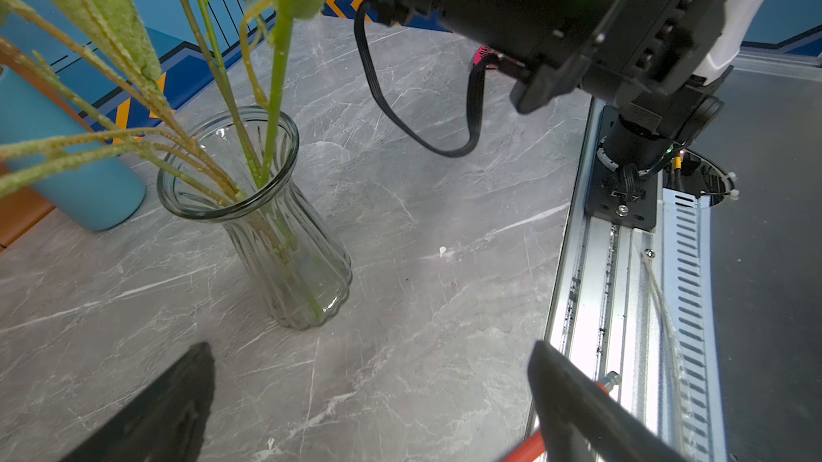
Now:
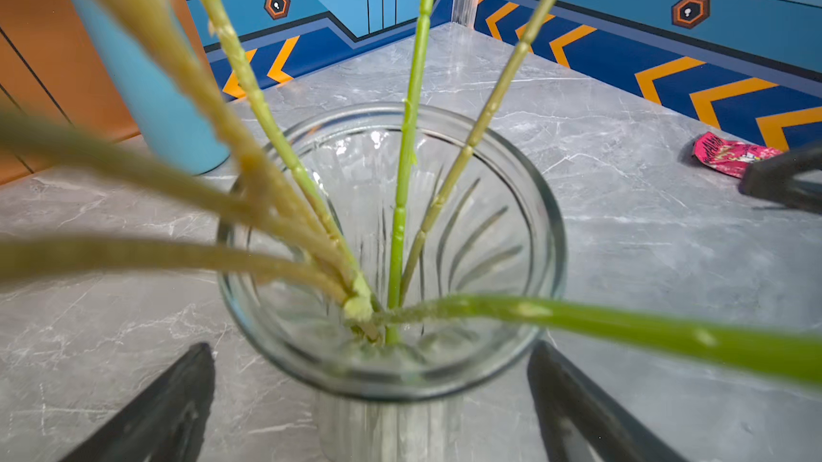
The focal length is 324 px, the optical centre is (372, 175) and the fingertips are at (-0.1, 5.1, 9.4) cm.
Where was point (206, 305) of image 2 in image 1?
[174, 301]
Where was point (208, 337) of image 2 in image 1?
[185, 319]
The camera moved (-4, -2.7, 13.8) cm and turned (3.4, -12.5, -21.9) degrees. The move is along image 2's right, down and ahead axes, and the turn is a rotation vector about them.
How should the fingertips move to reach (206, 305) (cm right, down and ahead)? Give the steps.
In image 1: (174, 301)
Lens distortion: small
Without the rotation = (174, 301) rotated by (-3.4, 12.5, 21.9) degrees = (226, 244)
Shift in y = 244 - 305 = -61 px
Pixels from centre = 244 - 175 = 69 px
Depth = (focal length * move down - pixels from centre * move ahead) / shift = (324 * (-2.7) - 69 * 13.8) / (-61) = (-874.8 - 952.2) / (-61) = -1827 / (-61) = 30.0 cm
Right of the camera ≈ -15.3 cm
Down from the camera ≈ 11.2 cm
Offset = (right, down, depth) - fingertips = (-15.3, 11.2, 30.0) - (-0.1, 5.1, 9.4) = (-15.2, 6.1, 20.6) cm
Is that point where the fingertips would close? no
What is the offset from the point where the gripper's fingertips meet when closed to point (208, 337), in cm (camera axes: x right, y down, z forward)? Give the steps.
In image 1: (185, 319)
Lens distortion: small
Without the rotation = (185, 319) rotated by (-3.4, 12.5, 21.9) degrees = (227, 264)
Shift in y = 264 - 337 = -73 px
Pixels from centre = 264 - 175 = 89 px
Depth = (focal length * move down - pixels from centre * move ahead) / shift = (324 * (-2.7) - 89 * 13.8) / (-73) = (-874.8 - 1228.2) / (-73) = -2103 / (-73) = 28.8 cm
Right of the camera ≈ -14.6 cm
Down from the camera ≈ 13.5 cm
Offset = (right, down, depth) - fingertips = (-14.6, 13.5, 28.8) - (-0.1, 5.1, 9.4) = (-14.5, 8.4, 19.4) cm
Is that point where the fingertips would close? no
